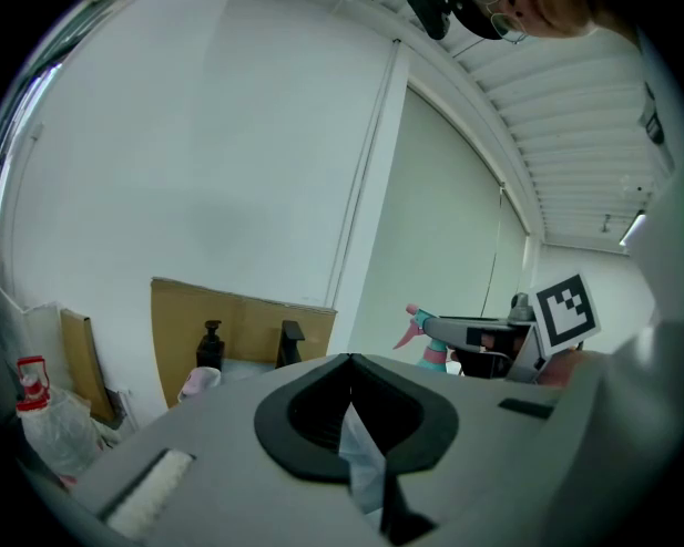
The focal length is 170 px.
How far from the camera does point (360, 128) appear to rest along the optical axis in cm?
54.1

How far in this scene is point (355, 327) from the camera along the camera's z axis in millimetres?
810

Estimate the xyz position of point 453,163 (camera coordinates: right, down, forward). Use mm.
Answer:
(840, -837, 983)

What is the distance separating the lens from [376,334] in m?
0.878

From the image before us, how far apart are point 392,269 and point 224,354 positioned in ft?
2.678

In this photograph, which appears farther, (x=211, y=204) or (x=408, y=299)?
(x=408, y=299)

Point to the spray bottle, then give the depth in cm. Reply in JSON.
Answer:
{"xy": [435, 353], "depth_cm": 19.0}

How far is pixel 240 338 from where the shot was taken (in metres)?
0.462

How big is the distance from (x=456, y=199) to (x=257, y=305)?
1.383 m

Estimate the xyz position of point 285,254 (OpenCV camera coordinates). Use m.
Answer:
(-0.179, -0.061, 0.513)

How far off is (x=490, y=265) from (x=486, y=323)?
1922 mm

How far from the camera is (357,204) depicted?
0.571 meters

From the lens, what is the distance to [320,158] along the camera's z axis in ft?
1.664

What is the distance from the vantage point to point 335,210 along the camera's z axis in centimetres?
55.5

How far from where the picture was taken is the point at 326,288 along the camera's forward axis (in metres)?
0.582

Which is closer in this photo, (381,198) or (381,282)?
(381,198)

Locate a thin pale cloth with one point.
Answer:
[359, 454]

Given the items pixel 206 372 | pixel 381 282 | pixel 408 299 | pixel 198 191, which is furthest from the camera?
pixel 408 299

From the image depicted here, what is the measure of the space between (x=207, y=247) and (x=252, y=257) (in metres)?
0.139
